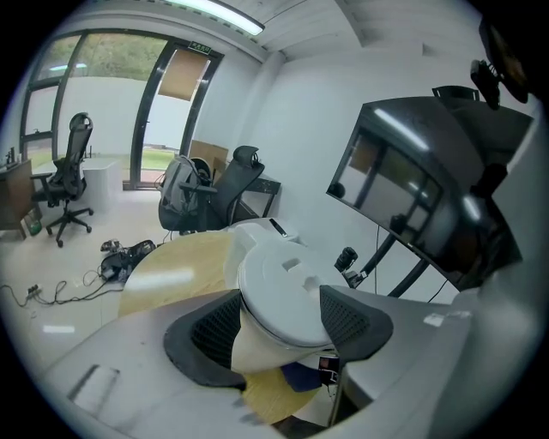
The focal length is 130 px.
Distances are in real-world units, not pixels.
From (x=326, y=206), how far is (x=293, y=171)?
1.694ft

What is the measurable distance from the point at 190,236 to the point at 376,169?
0.898 m

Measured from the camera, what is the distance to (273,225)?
3.995 ft

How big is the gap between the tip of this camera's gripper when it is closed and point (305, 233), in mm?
1149

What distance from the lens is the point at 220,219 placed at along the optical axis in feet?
3.478

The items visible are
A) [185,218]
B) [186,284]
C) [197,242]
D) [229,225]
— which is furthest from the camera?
[229,225]

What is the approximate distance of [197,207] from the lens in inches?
29.38

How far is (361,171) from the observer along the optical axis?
2.051 ft

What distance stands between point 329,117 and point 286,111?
0.632 metres

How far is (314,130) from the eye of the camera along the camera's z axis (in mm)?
1085

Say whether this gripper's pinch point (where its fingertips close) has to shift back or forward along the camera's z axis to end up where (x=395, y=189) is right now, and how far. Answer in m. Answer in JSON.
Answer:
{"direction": "forward", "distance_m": 0.341}

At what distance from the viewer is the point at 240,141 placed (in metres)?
1.816

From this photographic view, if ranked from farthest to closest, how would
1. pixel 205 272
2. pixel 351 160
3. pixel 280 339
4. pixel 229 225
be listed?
pixel 229 225, pixel 351 160, pixel 205 272, pixel 280 339

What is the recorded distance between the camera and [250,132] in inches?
70.50

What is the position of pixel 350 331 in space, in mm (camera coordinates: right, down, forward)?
(48, 73, 61)

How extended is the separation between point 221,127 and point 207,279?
2.330 m

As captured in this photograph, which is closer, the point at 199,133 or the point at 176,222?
the point at 176,222

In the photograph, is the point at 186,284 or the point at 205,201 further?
the point at 205,201

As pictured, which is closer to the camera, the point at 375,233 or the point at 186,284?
the point at 186,284

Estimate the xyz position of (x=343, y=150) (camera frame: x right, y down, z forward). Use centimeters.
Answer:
(54.0, -56.8, 91.3)

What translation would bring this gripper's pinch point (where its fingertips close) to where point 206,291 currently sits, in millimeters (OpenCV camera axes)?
(-189, 131, 170)

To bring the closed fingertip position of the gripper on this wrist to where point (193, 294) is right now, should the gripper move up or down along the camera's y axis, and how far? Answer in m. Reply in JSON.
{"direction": "down", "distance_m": 0.130}

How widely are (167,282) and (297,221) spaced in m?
1.157

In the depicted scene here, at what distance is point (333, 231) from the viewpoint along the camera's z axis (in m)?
1.028

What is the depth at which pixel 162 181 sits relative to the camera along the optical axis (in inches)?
30.57

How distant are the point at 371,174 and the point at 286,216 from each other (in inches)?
36.64

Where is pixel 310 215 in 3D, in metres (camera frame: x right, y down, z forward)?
(0.307, -0.039, 1.186)
